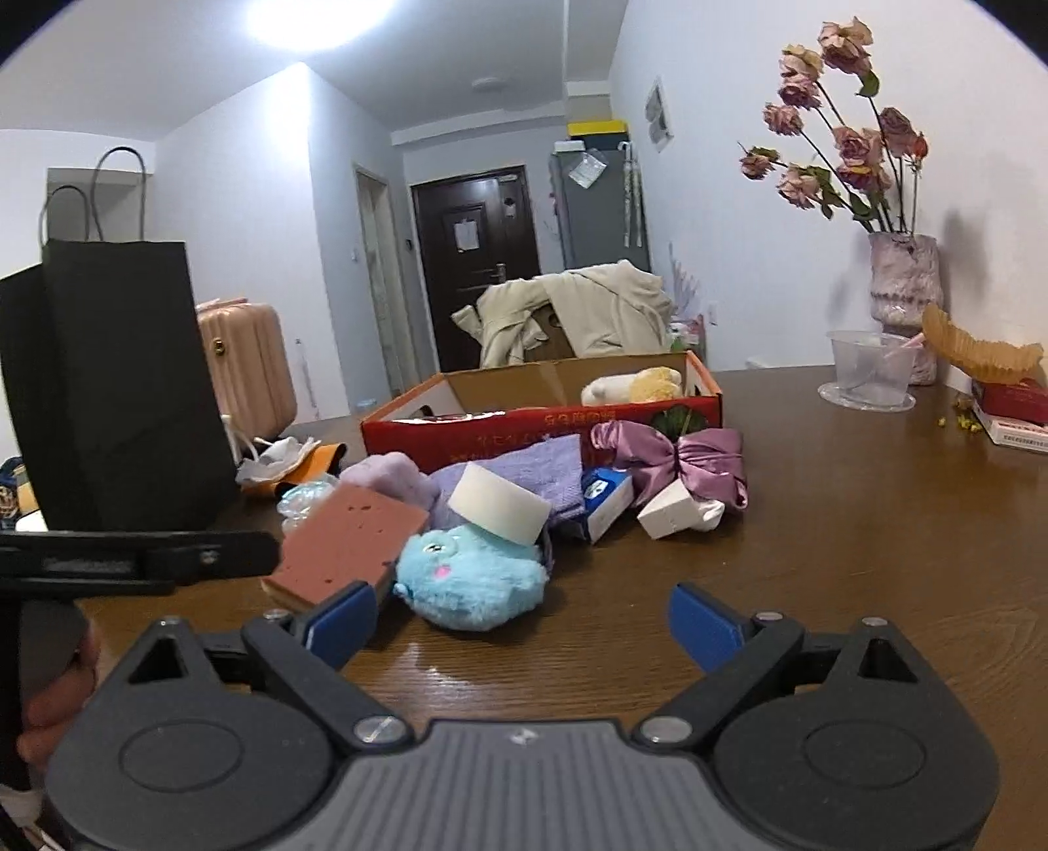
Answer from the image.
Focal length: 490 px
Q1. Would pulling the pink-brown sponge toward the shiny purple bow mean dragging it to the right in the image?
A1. Yes

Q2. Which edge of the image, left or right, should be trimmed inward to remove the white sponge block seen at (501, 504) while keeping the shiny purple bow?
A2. Left

